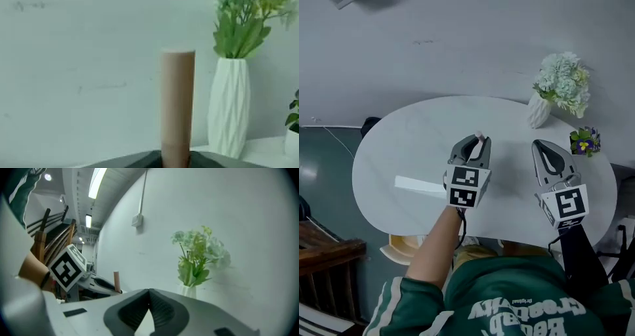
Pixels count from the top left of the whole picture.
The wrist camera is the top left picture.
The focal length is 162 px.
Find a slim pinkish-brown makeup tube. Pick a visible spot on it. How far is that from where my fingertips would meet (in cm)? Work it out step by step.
Where the fingertips would meet: at (182, 147), depth ≈ 11.0 cm
Slim pinkish-brown makeup tube: at (177, 121), depth ≈ 8.7 cm
Forward = object depth − fingertip depth = 8.7 − 11.0 = -2.3 cm
Right of the fingertips ≈ -0.5 cm
Down from the fingertips ≈ -2.7 cm
Straight-line distance = √(forward² + right² + down²) = √((-2.3)² + (-0.5)² + (-2.7)²) = 3.6 cm
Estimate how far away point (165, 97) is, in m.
0.086
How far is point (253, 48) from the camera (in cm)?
24.2
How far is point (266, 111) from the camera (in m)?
0.441
